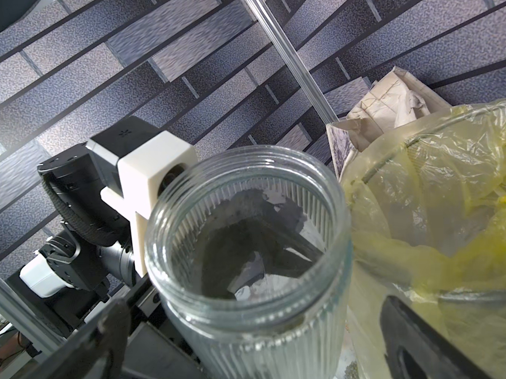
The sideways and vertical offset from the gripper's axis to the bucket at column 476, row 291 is 0.14 m to the right and 0.05 m down.
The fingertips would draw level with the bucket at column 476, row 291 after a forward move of 0.05 m.
